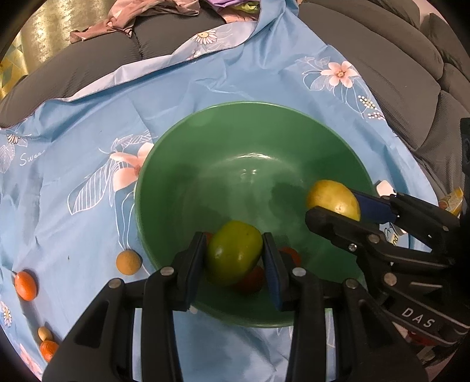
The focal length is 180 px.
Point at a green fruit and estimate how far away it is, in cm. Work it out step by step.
Pixel: (234, 249)
Edges: (208, 245), (255, 264)
Span in the image = sqrt((255 - 208)^2 + (264 - 245)^2) = 51 px
Actual span ≈ 3.0 cm
Distance from the camera = focal length * actual span / span in the image = 180 * 3.0 / 51 = 10.6 cm
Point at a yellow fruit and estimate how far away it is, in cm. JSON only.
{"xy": [332, 195], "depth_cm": 10.5}
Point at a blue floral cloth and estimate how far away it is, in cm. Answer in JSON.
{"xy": [288, 61], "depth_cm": 42.1}
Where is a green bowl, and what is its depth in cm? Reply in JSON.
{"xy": [247, 162], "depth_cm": 21.8}
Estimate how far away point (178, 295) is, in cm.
6.5
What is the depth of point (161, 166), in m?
0.146
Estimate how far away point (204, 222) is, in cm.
18.1
